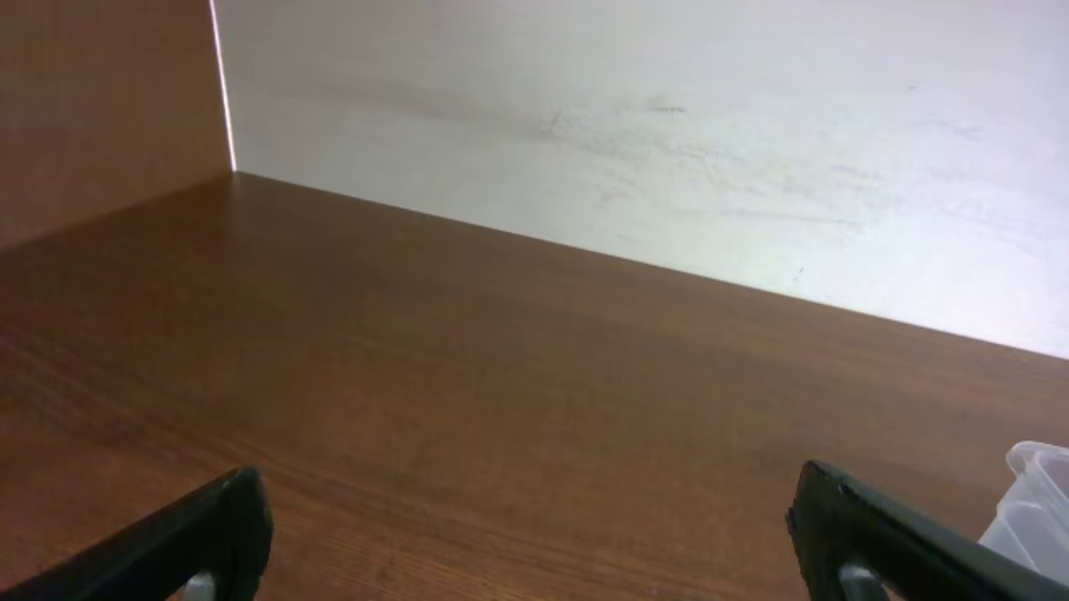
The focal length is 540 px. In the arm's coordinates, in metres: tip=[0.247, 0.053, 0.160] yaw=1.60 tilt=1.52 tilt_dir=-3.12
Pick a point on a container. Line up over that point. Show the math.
Container: pixel (1039, 499)
Going straight down, the gripper lands: below the picture
Error right in the picture ≈ 0.234 m
Error up in the picture ≈ 0.097 m
Picture right, in the arm's axes = (cos(yaw), sin(yaw)) = (cos(1.60), sin(1.60)) = (-0.029, 1.000)
Picture up, in the arm's axes = (-sin(yaw), cos(yaw)) = (-1.000, -0.029)
Move = error right × picture right + error up × picture up = 0.234 × (-0.029, 1.000) + 0.097 × (-1.000, -0.029) = (-0.104, 0.231) m
New position = tip + move = (0.247, 0.053) + (-0.104, 0.231) = (0.143, 0.284) m
Distance to move = √((-0.104)² + 0.231²) = 0.253 m
Lined up before moving (within 0.02 m)? 0.253 ≥ 0.02, so no
